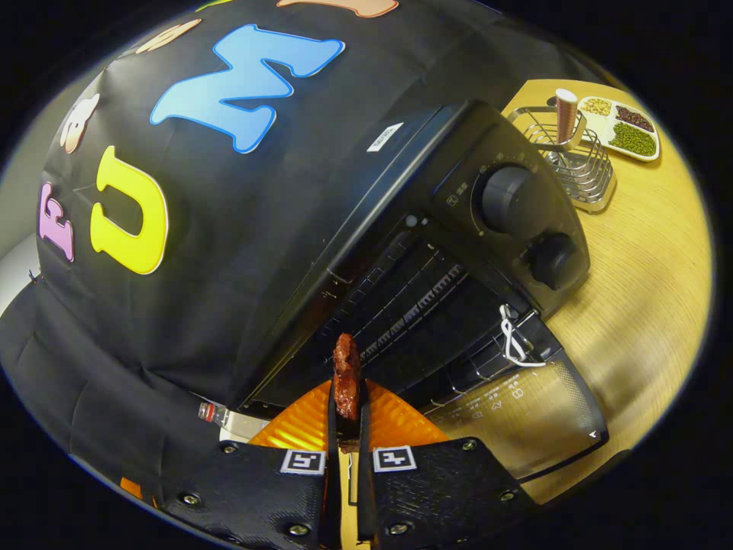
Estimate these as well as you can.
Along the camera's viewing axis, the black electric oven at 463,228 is 0.11 metres out.
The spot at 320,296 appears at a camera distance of 0.12 metres.
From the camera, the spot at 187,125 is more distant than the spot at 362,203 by 0.18 metres.
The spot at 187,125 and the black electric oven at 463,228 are 0.52 metres apart.
